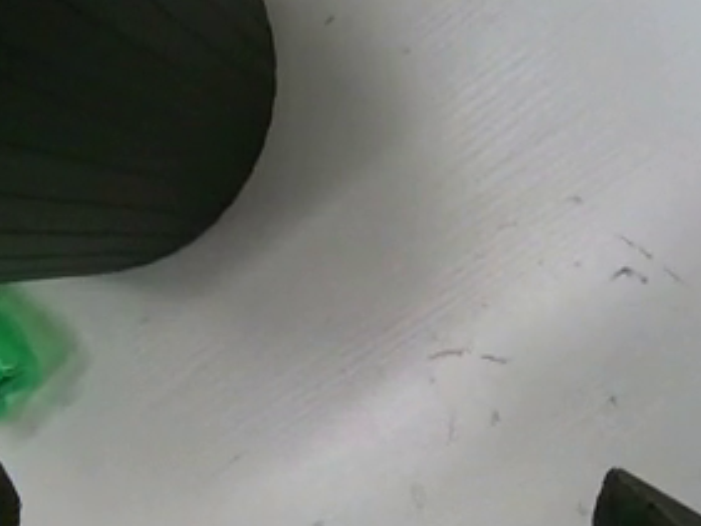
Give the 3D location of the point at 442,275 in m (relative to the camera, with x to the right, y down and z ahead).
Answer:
(0.042, 0.006, 0.444)

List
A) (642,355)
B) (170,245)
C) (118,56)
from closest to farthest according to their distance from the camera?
(118,56) < (642,355) < (170,245)

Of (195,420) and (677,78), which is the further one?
(195,420)

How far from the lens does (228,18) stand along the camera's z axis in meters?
0.393

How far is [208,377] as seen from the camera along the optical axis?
1.539 ft

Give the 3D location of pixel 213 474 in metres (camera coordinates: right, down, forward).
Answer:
(-0.067, 0.103, 0.467)

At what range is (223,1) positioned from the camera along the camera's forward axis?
1.265 feet

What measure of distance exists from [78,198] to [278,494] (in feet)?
0.654

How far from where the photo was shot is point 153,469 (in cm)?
47.4

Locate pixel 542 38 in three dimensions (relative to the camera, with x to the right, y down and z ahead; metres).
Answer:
(0.083, -0.096, 0.439)

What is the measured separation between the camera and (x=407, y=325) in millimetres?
447

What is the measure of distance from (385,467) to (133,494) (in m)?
0.130

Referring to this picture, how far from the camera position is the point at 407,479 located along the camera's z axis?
17.48 inches

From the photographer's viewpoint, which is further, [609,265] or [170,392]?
[170,392]

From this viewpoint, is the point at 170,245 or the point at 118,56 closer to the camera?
the point at 118,56

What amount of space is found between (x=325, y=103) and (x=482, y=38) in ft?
0.249

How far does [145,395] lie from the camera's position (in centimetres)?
47.7

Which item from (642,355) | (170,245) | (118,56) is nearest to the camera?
(118,56)

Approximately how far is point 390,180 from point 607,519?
0.319 metres

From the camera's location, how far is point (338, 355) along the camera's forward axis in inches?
17.88

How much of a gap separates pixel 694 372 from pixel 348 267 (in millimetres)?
160

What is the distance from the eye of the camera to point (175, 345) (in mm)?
474

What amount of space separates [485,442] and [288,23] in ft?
0.698
